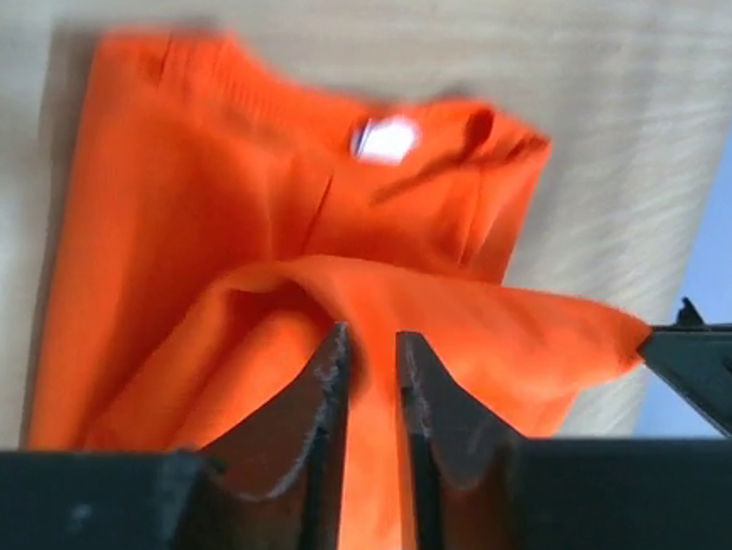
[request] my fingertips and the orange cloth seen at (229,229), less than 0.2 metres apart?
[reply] Yes.
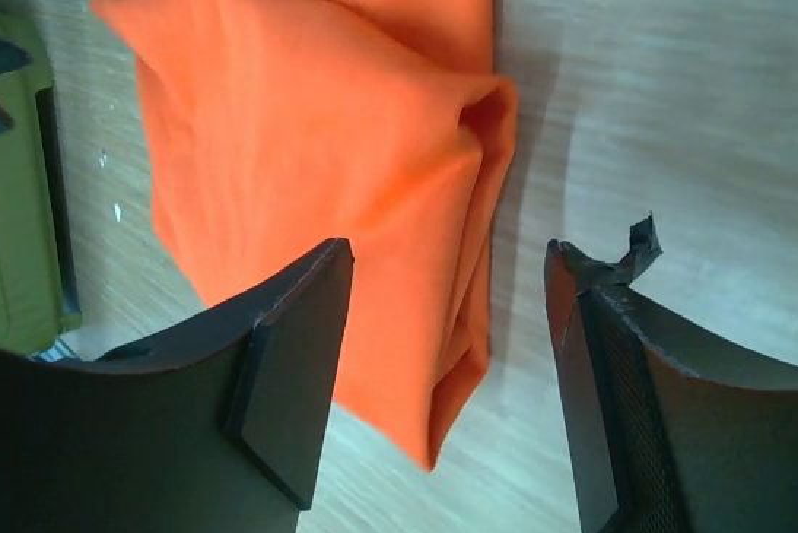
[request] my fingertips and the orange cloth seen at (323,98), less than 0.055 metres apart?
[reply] No.
